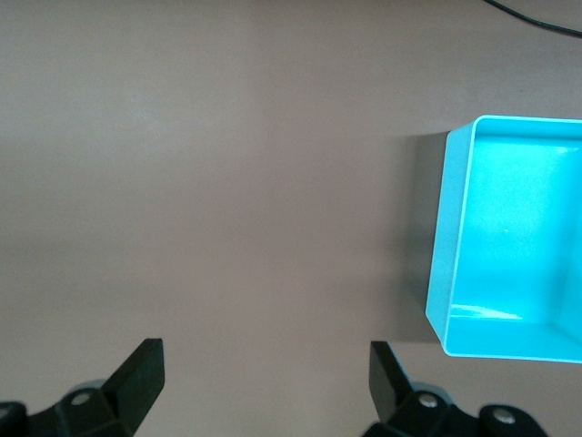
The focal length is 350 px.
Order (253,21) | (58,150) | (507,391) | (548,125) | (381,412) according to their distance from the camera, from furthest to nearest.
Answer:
(507,391)
(58,150)
(253,21)
(548,125)
(381,412)

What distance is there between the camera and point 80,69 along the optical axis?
20.84 inches

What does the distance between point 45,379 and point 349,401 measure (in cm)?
53.1

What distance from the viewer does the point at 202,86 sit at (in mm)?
529

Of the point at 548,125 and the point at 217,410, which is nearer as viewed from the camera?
the point at 548,125

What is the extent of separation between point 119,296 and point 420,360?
0.514 metres

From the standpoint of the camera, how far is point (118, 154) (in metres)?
0.547

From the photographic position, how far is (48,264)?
0.577 metres

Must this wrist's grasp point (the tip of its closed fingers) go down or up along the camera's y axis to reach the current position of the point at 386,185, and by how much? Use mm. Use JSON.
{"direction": "up", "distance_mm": 113}

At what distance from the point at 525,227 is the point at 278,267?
390 millimetres

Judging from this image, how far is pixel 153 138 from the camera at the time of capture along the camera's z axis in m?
0.542

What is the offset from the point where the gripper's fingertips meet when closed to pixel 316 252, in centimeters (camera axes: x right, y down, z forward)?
(4.8, -0.8, 39.9)

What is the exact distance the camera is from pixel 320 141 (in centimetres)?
53.7

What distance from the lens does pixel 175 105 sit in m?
0.534

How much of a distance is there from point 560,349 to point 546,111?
0.341 m

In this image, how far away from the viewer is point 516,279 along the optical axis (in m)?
0.553

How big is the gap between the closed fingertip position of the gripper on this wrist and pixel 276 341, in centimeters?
44.7

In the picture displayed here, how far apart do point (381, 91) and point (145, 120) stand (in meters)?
0.362

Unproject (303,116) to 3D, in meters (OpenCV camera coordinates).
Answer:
(0.015, -0.157, 0.532)

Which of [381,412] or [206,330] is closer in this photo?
[381,412]

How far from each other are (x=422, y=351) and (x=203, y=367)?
37.0 cm

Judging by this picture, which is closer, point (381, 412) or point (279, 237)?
point (381, 412)

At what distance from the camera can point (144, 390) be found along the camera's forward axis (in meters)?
0.130

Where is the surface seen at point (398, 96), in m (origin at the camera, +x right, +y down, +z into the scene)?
(0.158, -0.185, 0.524)

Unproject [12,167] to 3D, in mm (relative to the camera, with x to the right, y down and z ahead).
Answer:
(-447, -84, 554)

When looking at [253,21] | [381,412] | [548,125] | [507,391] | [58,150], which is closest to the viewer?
[381,412]

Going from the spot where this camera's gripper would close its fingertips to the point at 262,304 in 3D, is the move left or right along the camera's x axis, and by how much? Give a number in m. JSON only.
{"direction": "left", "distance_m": 0.040}
